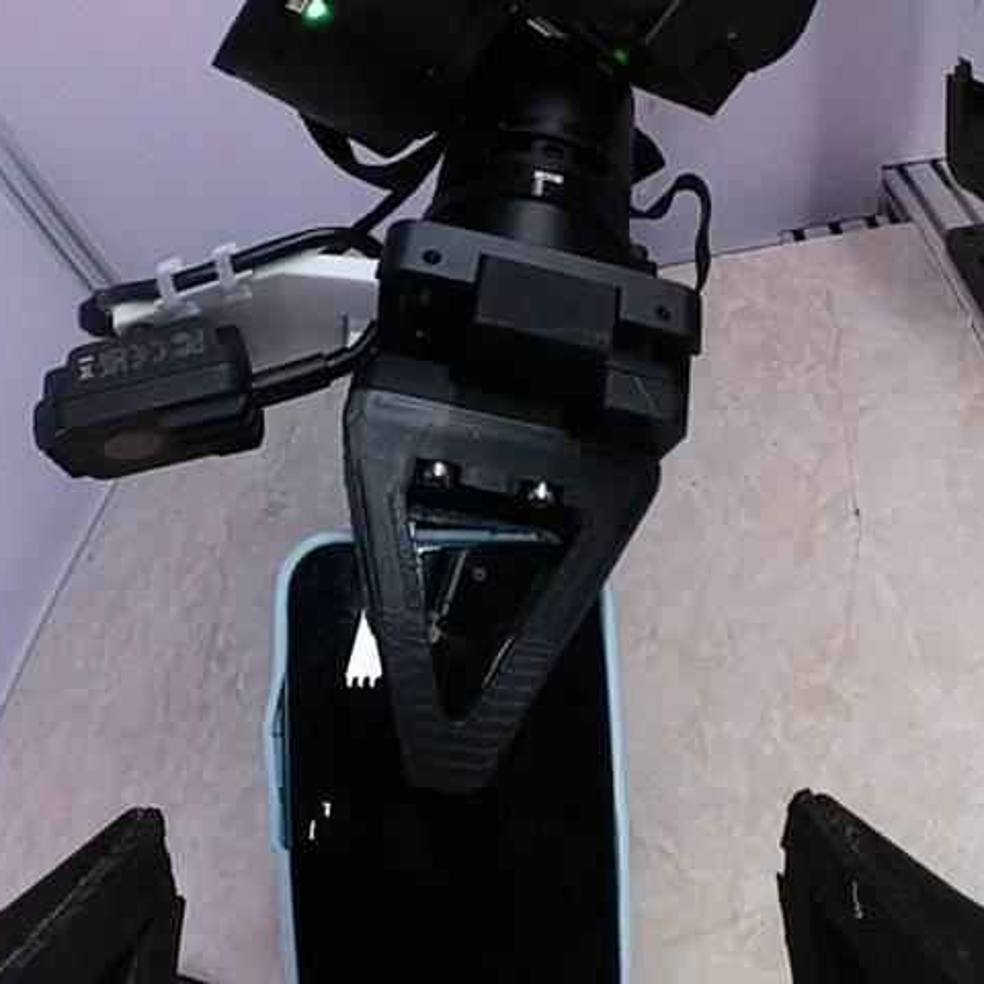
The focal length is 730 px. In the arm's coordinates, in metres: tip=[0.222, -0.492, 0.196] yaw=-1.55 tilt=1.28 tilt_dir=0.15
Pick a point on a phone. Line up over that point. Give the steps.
Phone: at (499, 882)
Where the gripper would land: (600, 923)
Offset right in the picture ~ -0.017 m
Offset up in the picture ~ 0.009 m
Picture right, in the arm's axes = (cos(yaw), sin(yaw)) = (cos(-1.55), sin(-1.55)) = (0.021, -1.000)
Picture up, in the arm's axes = (-sin(yaw), cos(yaw)) = (1.000, 0.021)
Move = offset right * picture right + offset up * picture up = -0.017 * (0.021, -1.000) + 0.009 * (1.000, 0.021) = (0.009, 0.017) m
New position = tip + move = (0.222, -0.492) + (0.009, 0.017) = (0.231, -0.475) m
Distance to move = sqrt(0.009**2 + 0.017**2) = 0.019 m
Lined up already (within 0.02 m)? 0.019 < 0.02, so yes
